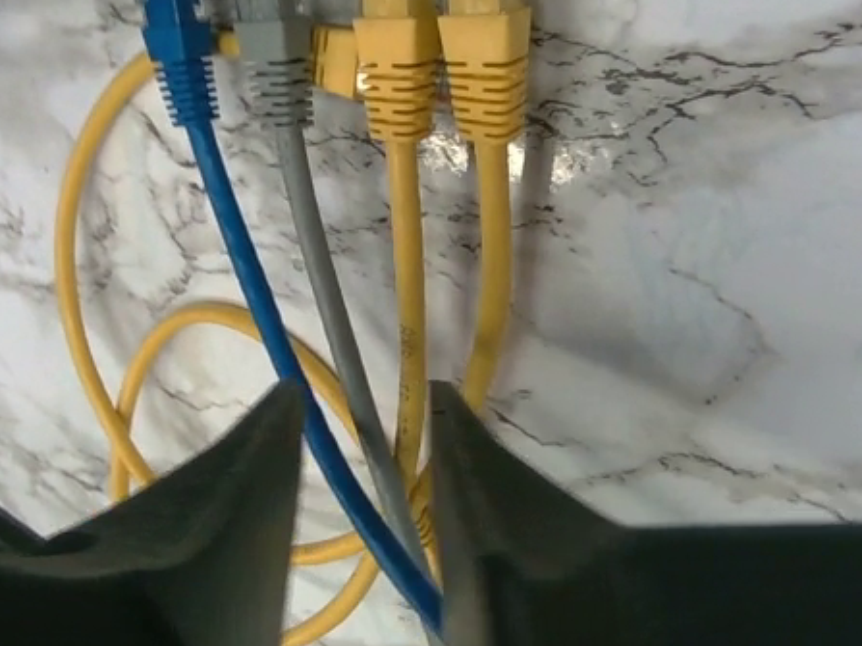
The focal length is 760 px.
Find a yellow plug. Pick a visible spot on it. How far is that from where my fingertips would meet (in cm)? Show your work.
Where the fingertips would meet: pixel (363, 397), depth ≈ 14.9 cm
Yellow plug: pixel (486, 24), depth ≈ 12.1 cm
Ahead = object depth - fingertip depth = 12.1 - 14.9 = -2.8 cm
Right of the fingertips ≈ 2.1 cm
Down from the fingertips ≈ -6.3 cm
Total distance = √(ahead² + right² + down²) = √((-2.8)² + 2.1² + (-6.3)²) = 7.2 cm
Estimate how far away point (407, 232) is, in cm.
15.0
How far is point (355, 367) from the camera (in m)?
0.165
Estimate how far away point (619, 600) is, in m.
0.032
